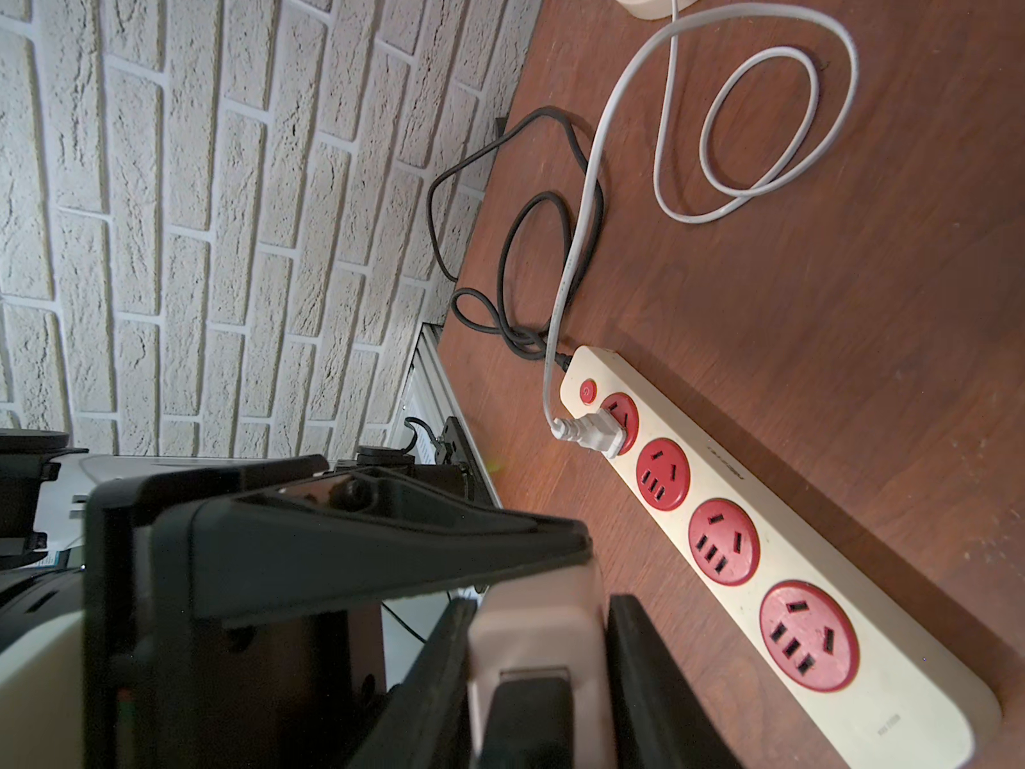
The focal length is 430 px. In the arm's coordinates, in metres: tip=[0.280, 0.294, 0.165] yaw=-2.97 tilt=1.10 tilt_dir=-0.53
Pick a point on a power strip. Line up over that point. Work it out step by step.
Power strip: pixel (717, 461)
Spot straight below the gripper: (861, 542)
Offset right in the picture ≈ -0.055 m
Offset up in the picture ≈ 0.030 m
Picture right, in the arm's axes = (cos(yaw), sin(yaw)) = (cos(-2.97), sin(-2.97)) = (-0.985, -0.171)
Picture up, in the arm's axes = (-sin(yaw), cos(yaw)) = (0.171, -0.985)
Move = offset right × picture right + offset up × picture up = -0.055 × (-0.985, -0.171) + 0.030 × (0.171, -0.985) = (0.059, -0.020) m
New position = tip + move = (0.280, 0.294) + (0.059, -0.020) = (0.339, 0.274) m
Distance to move = √(0.059² + (-0.020)²) = 0.062 m
Lined up before moving (within 0.02 m)? 0.062 ≥ 0.02, so no
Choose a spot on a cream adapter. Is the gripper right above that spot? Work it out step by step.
Cream adapter: pixel (526, 665)
Spot straight below the gripper: (861, 542)
Offset right in the picture ≈ 0.020 m (as if seen from straight overhead; perspective puts the point's pixel left of the landing spot)
Offset up in the picture ≈ 0.004 m
Picture right, in the arm's axes = (cos(yaw), sin(yaw)) = (cos(-2.97), sin(-2.97)) = (-0.985, -0.171)
Picture up, in the arm's axes = (-sin(yaw), cos(yaw)) = (0.171, -0.985)
Move = offset right × picture right + offset up × picture up = 0.020 × (-0.985, -0.171) + 0.004 × (0.171, -0.985) = (-0.019, -0.007) m
New position = tip + move = (0.280, 0.294) + (-0.019, -0.007) = (0.261, 0.287) m
Distance to move = √((-0.019)² + (-0.007)²) = 0.02025 m
Lined up (within 0.02 m)? 0.02025 ≥ 0.02, so no
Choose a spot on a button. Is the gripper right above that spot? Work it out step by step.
Button: pixel (587, 390)
Spot straight below the gripper: (861, 542)
Offset right in the picture ≈ -0.150 m
Offset up in the picture ≈ 0.073 m
Picture right, in the arm's axes = (cos(yaw), sin(yaw)) = (cos(-2.97), sin(-2.97)) = (-0.985, -0.171)
Picture up, in the arm's axes = (-sin(yaw), cos(yaw)) = (0.171, -0.985)
Move = offset right × picture right + offset up × picture up = -0.150 × (-0.985, -0.171) + 0.073 × (0.171, -0.985) = (0.160, -0.046) m
New position = tip + move = (0.280, 0.294) + (0.160, -0.046) = (0.440, 0.248) m
Distance to move = √(0.160² + (-0.046)²) = 0.166 m
Lined up (within 0.02 m)? 0.166 ≥ 0.02, so no
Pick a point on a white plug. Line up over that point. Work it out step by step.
White plug: pixel (596, 432)
Spot straight below the gripper: (861, 542)
Offset right in the picture ≈ -0.118 m
Offset up in the picture ≈ 0.044 m
Picture right, in the arm's axes = (cos(yaw), sin(yaw)) = (cos(-2.97), sin(-2.97)) = (-0.985, -0.171)
Picture up, in the arm's axes = (-sin(yaw), cos(yaw)) = (0.171, -0.985)
Move = offset right × picture right + offset up × picture up = -0.118 × (-0.985, -0.171) + 0.044 × (0.171, -0.985) = (0.124, -0.023) m
New position = tip + move = (0.280, 0.294) + (0.124, -0.023) = (0.404, 0.271) m
Distance to move = √(0.124² + (-0.023)²) = 0.126 m
Lined up before moving (within 0.02 m)? 0.126 ≥ 0.02, so no
